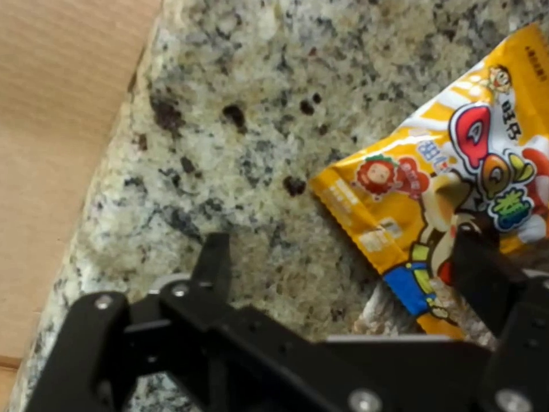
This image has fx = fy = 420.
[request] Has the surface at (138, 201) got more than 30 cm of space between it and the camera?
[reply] no
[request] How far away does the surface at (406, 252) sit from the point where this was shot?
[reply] about 16.8 cm
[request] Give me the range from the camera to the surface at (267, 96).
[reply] about 15.4 cm
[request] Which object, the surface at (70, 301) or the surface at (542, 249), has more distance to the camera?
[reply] the surface at (542, 249)
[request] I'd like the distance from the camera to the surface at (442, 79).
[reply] about 18.0 cm
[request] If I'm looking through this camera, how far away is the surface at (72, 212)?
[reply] about 24.0 cm
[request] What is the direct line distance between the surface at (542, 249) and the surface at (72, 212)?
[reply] about 25.3 cm
